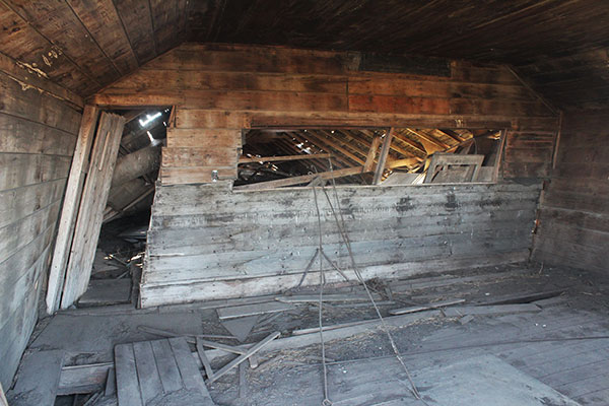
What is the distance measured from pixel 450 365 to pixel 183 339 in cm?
212

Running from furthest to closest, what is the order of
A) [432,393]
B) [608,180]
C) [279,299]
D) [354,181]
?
[354,181], [608,180], [279,299], [432,393]

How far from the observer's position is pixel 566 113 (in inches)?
202

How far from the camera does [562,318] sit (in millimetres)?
3824

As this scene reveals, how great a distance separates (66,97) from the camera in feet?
8.89

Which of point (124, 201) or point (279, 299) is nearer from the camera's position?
point (279, 299)

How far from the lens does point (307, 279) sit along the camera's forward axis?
4.27 meters

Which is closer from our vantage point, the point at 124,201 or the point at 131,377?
the point at 131,377

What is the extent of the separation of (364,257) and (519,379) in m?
2.03

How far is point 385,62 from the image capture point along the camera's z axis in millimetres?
4250

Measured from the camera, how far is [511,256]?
5266 mm

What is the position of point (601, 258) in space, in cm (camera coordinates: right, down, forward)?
(374, 70, 484)

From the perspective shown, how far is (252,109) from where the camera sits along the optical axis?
3857mm

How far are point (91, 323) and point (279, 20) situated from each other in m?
3.06

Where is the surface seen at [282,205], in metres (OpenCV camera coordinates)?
(-0.23, 0.03, 4.09)

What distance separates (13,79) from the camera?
1800 millimetres

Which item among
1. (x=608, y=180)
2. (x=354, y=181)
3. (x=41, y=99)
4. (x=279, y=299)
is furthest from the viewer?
(x=354, y=181)

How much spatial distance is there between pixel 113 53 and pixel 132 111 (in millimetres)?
1321

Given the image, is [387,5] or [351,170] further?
[351,170]

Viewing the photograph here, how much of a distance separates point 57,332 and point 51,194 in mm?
1196

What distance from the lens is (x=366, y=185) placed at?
4.44 metres

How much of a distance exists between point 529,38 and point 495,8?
3.13ft

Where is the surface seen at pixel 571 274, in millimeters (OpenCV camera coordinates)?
(3492, 934, 5012)
